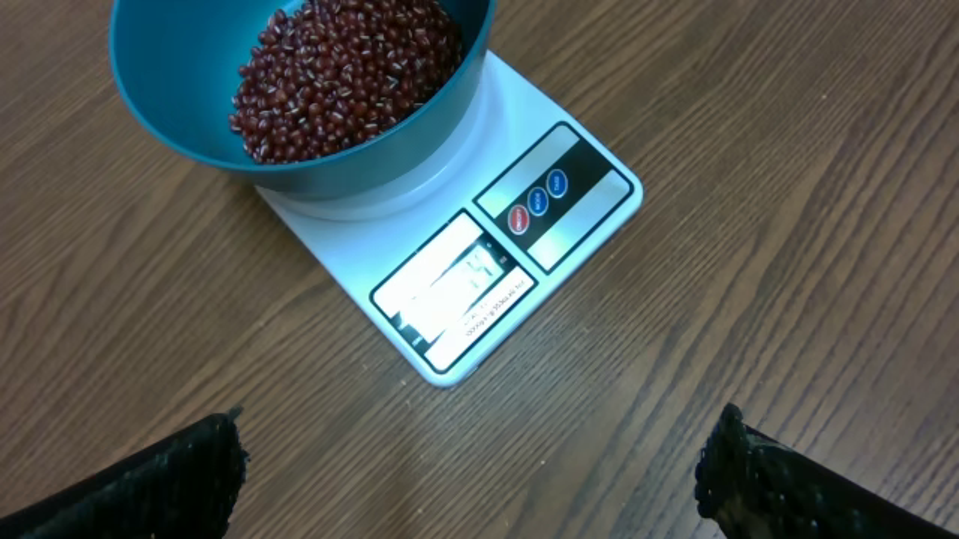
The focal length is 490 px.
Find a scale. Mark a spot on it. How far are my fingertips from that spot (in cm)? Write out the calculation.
Where the fingertips would meet: pixel (476, 443), depth ≈ 9.5 cm
Scale: pixel (451, 247), depth ≈ 25.0 cm
Ahead = object depth - fingertip depth = 25.0 - 9.5 = 15.5 cm
Right of the fingertips ≈ -1.4 cm
Down from the fingertips ≈ -4.6 cm
Straight-line distance = √(ahead² + right² + down²) = √(15.5² + (-1.4)² + (-4.6)²) = 16.2 cm
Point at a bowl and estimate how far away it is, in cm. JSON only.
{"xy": [182, 39], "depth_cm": 23.3}
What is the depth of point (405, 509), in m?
0.23
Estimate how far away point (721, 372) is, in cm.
23.9
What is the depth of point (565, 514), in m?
0.23
